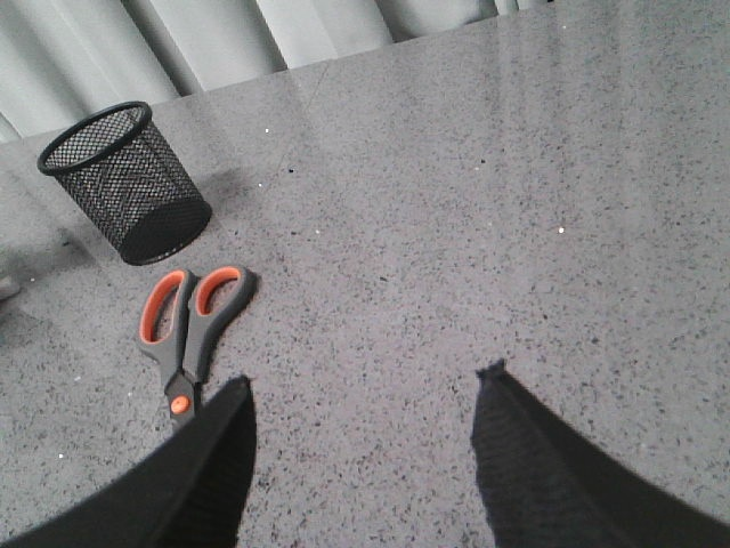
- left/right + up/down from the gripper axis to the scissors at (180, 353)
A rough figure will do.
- 4 in to the left and 4 in down.
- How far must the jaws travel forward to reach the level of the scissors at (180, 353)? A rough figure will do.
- 8 in.
